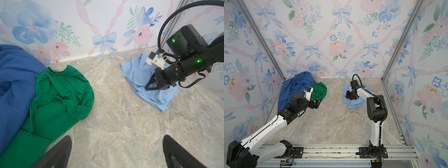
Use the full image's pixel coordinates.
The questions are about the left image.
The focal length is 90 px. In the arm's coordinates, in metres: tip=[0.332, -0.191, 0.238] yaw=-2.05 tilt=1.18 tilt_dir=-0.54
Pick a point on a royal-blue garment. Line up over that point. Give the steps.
Royal-blue garment: pixel (7, 81)
Where the gripper would land: (104, 161)
Offset right in the image: about -0.301 m
Offset up in the image: about 0.168 m
Image right, in the arm's axes = (cos(yaw), sin(yaw)) = (cos(-2.05), sin(-2.05)) = (-0.461, -0.887)
Image up, in the arm's axes = (-sin(yaw), cos(yaw)) = (0.887, -0.461)
Move = offset right * image right + offset up * image up = -0.301 * (-0.461, -0.887) + 0.168 * (0.887, -0.461) = (0.288, 0.190) m
New position = tip + move = (0.332, -0.191) + (0.288, 0.190) = (0.620, -0.001) m
Distance to move = sqrt(0.288^2 + 0.190^2) = 0.345 m
Lined up before moving (within 0.02 m)? 0.345 >= 0.02, so no
